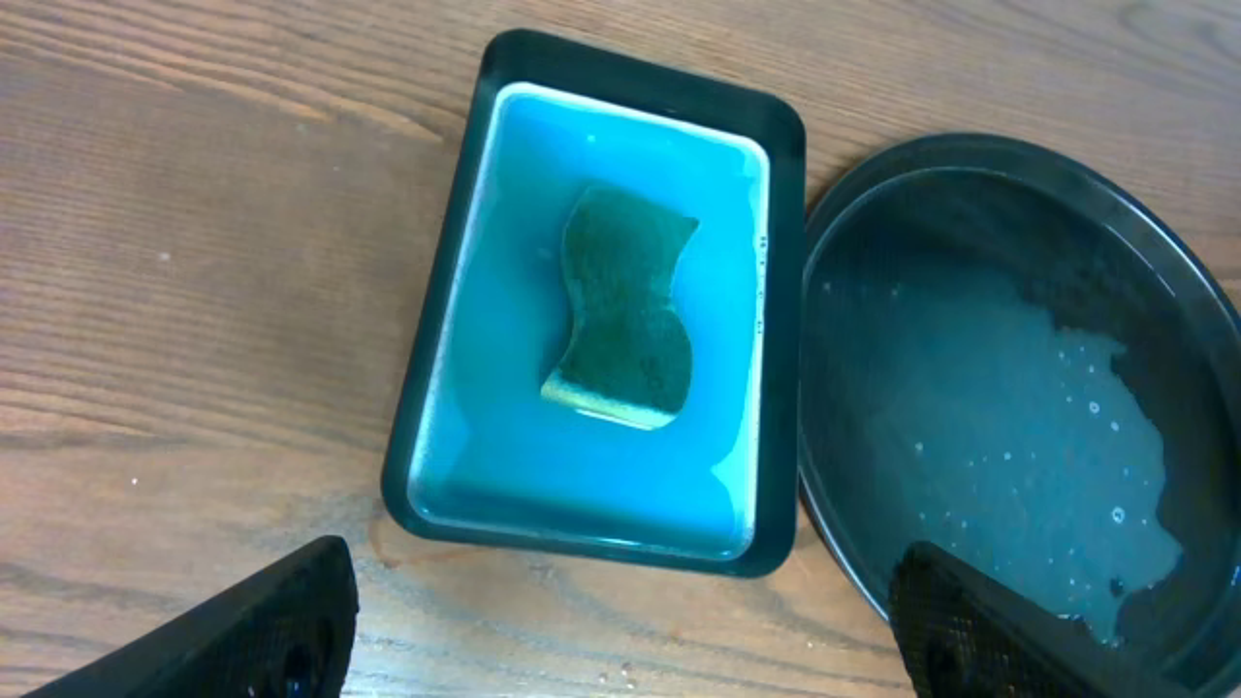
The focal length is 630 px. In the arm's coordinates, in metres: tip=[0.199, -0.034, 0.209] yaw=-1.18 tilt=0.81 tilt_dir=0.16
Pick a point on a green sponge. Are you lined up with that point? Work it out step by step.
Green sponge: pixel (617, 379)
Going straight down, the gripper lands at: (512, 565)
Offset right in the picture: about 0.041 m
Offset up in the picture: about 0.085 m
Picture right, in the arm's axes = (cos(yaw), sin(yaw)) = (cos(-1.18), sin(-1.18)) = (0.381, -0.925)
Picture up, in the arm's axes = (-sin(yaw), cos(yaw)) = (0.925, 0.381)
Move = offset right * picture right + offset up * picture up = 0.041 * (0.381, -0.925) + 0.085 * (0.925, 0.381) = (0.094, -0.006) m
Target = tip + move = (0.199, -0.034) + (0.094, -0.006) = (0.293, -0.040) m
Distance to move = sqrt(0.094^2 + (-0.006)^2) = 0.094 m
Lined up (within 0.02 m)? 0.094 >= 0.02, so no
